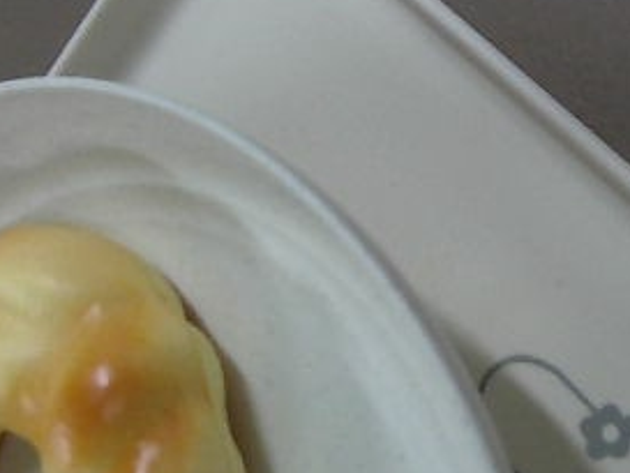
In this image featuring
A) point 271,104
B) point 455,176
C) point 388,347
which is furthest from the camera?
point 271,104

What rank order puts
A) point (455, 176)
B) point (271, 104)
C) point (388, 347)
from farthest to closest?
1. point (271, 104)
2. point (455, 176)
3. point (388, 347)

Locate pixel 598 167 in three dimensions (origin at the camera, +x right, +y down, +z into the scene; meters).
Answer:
(0.050, -0.012, 0.186)

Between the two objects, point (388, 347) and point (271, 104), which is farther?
point (271, 104)

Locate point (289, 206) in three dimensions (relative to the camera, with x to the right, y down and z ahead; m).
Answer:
(-0.004, -0.005, 0.189)

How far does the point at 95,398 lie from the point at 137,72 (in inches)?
3.56

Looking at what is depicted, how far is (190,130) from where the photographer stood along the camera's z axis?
7.63 inches

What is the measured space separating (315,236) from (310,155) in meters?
0.041

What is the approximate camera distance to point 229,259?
0.204 metres

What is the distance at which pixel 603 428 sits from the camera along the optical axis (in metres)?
0.187

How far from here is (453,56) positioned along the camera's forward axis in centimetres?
20.6

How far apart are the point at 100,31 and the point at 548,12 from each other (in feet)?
0.359

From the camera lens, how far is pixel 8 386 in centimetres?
20.3

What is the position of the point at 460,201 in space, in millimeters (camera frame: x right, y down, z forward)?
(28, -7, 204)

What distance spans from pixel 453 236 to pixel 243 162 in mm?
44

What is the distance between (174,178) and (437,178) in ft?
0.164

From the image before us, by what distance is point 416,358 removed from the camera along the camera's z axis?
177 mm

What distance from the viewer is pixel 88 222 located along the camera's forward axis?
222 mm

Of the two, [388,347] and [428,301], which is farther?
[428,301]

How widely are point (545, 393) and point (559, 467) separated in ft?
0.043

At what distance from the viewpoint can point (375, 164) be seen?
21.6 cm

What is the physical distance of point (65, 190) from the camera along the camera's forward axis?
0.724 ft
